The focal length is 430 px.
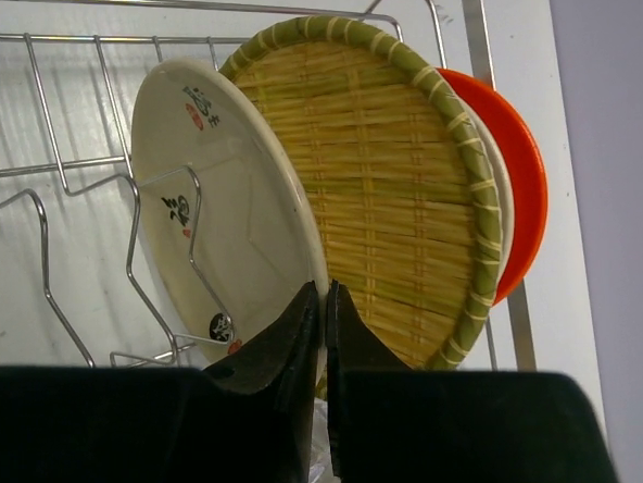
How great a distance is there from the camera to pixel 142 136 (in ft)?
0.690

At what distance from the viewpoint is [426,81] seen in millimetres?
146

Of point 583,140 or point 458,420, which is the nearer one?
point 458,420

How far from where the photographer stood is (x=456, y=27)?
0.382 m

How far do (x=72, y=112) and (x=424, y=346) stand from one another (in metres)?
0.222

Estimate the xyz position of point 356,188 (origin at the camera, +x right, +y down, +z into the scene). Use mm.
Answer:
(16, -23, 190)

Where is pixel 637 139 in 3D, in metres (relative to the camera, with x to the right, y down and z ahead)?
(0.318, -0.102, 0.413)

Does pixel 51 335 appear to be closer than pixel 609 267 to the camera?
Yes

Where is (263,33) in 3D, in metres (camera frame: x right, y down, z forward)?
(-0.025, -0.091, 0.188)

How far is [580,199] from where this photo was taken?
47.6cm

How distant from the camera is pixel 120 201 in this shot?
0.821 feet

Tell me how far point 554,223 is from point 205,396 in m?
0.497

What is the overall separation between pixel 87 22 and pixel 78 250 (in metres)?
0.127

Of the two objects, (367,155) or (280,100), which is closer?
(367,155)

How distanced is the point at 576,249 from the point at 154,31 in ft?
1.539

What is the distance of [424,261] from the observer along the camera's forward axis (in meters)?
0.172

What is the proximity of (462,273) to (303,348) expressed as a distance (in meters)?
0.088

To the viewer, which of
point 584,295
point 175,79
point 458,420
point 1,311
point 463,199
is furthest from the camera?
point 584,295

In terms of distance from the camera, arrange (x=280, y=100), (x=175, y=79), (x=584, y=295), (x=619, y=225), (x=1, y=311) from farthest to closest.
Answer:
(x=584, y=295), (x=619, y=225), (x=1, y=311), (x=280, y=100), (x=175, y=79)

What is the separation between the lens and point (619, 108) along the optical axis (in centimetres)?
42.0

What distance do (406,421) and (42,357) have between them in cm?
25.8

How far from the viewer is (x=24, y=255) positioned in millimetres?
229

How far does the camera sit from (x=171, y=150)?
0.676 feet
